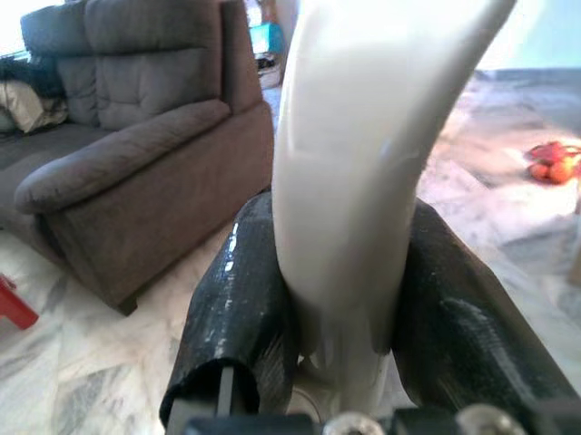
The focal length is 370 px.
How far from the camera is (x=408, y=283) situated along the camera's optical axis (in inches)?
2.47

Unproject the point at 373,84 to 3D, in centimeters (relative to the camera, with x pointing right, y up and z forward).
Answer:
(1.7, 2.6, 7.4)

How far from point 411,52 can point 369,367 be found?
6.3 centimetres

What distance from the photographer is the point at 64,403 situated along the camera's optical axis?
995mm

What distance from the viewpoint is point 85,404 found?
0.983 metres

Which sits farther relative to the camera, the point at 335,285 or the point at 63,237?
the point at 63,237

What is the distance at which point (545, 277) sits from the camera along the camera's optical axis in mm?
1063

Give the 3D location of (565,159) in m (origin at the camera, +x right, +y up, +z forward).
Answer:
(1.056, 0.215, 1.410)

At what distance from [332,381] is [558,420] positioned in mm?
55

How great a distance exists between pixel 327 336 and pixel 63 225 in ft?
3.510

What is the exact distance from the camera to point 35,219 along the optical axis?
3.470 feet

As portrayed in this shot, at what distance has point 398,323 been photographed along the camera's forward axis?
2.68 inches

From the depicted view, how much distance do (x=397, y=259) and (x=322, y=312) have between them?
1.5 cm

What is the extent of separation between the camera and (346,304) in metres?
0.062

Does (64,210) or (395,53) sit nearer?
(395,53)

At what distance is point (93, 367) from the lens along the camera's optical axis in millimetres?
1074

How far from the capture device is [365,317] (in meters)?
0.065

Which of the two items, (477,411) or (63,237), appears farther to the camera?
(63,237)

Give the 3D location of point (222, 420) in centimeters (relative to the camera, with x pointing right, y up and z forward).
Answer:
(-1.4, -4.3, 7.7)

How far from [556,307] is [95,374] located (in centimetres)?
128.0

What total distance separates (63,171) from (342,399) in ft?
3.386
